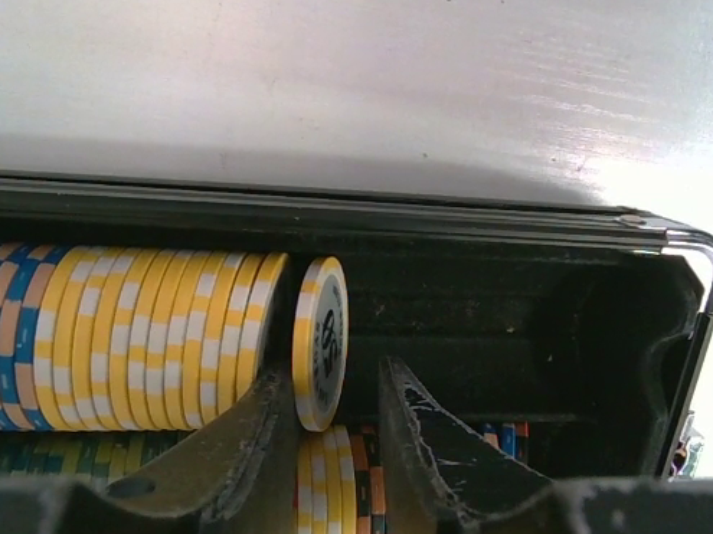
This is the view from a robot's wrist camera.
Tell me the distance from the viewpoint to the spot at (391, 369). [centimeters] 12.8 centimeters
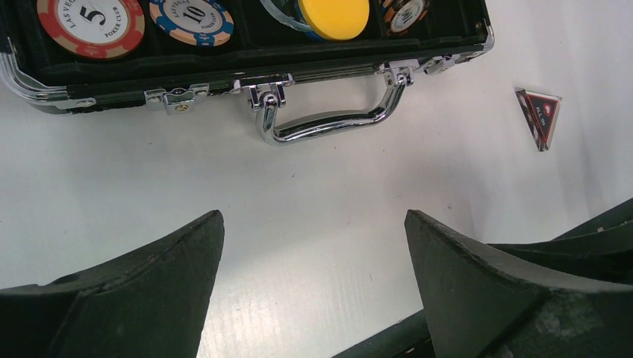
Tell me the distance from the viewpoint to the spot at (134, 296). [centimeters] 7.7 centimeters
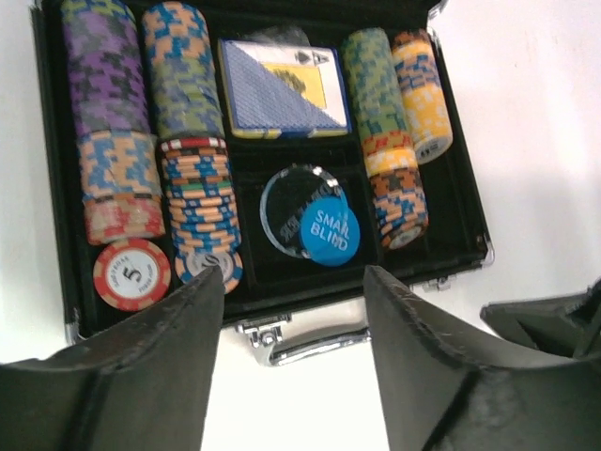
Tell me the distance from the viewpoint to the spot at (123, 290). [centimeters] 21.8 centimeters
